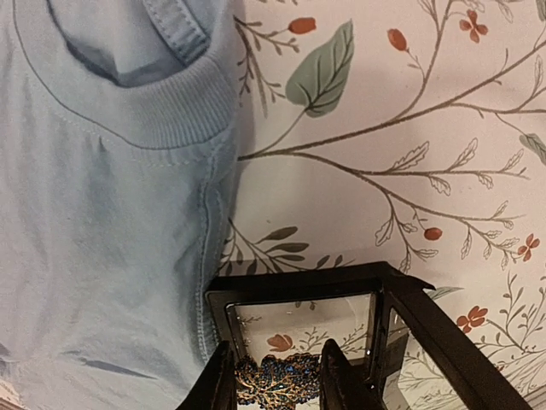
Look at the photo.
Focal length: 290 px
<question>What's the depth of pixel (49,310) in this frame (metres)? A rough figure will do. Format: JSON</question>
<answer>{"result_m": 0.12}</answer>
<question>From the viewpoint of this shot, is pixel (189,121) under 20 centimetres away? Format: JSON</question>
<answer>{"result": true}</answer>
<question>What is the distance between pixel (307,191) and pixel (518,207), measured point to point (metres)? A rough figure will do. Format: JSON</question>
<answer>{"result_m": 0.09}</answer>
